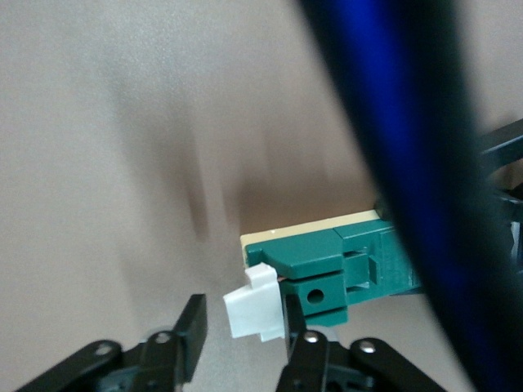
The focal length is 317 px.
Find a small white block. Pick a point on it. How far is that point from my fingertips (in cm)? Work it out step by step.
Where the fingertips would meet: pixel (242, 312), depth: about 16.4 cm
Small white block: pixel (254, 312), depth: about 15.4 cm
Forward = object depth - fingertip depth = 15.4 - 16.4 = -1.0 cm
Right of the fingertips: about 0.6 cm
Down from the fingertips: about -0.4 cm
Straight-line distance = sqrt(forward^2 + right^2 + down^2) = sqrt((-1.0)^2 + 0.6^2 + (-0.4)^2) = 1.2 cm
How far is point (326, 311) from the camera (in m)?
0.16
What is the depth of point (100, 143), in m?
0.17
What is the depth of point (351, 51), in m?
0.17
